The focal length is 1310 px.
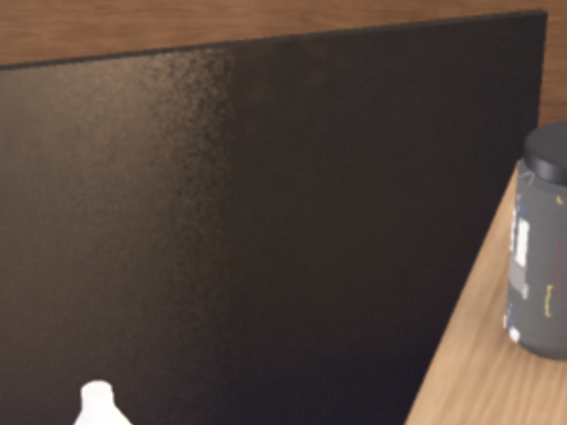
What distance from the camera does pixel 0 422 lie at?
1774 mm

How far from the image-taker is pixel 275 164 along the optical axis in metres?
1.718

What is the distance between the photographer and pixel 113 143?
1.640 meters

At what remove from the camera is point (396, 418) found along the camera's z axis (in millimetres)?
1974

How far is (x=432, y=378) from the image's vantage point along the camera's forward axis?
83.3 centimetres
